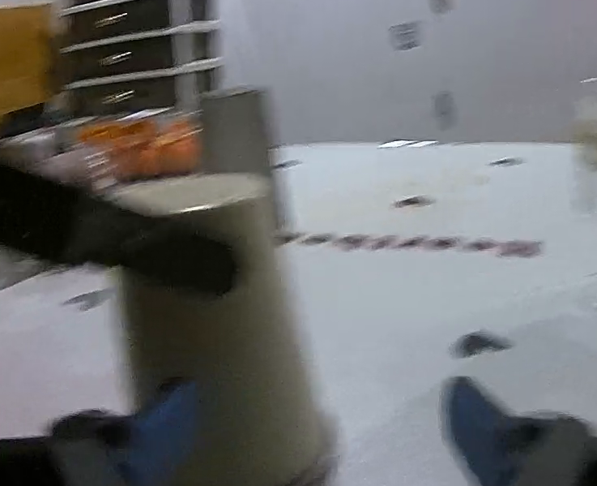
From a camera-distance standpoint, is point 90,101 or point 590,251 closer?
point 590,251

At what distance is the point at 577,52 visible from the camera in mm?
1129

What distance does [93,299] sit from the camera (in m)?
0.383

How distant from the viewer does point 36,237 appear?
104 mm

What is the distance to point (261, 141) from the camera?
0.467 metres

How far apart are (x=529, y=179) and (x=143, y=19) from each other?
0.988 meters

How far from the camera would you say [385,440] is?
225 mm

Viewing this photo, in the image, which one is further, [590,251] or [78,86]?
[78,86]

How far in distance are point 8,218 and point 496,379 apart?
8.64 inches

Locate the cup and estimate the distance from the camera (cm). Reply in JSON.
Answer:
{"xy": [215, 324], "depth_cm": 16.8}

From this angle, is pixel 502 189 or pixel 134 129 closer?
pixel 502 189

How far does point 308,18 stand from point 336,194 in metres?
0.901

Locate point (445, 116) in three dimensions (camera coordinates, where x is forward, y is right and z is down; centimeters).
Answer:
(128.9, 32.4, -28.1)

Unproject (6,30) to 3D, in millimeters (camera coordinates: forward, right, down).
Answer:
(1419, -795, -568)

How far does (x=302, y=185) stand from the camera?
23.92 inches

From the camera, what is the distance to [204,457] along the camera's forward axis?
0.179 m

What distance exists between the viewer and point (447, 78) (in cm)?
126.0

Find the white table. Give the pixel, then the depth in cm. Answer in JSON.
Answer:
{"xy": [475, 324], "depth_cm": 30.5}

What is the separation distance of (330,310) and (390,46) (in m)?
1.073
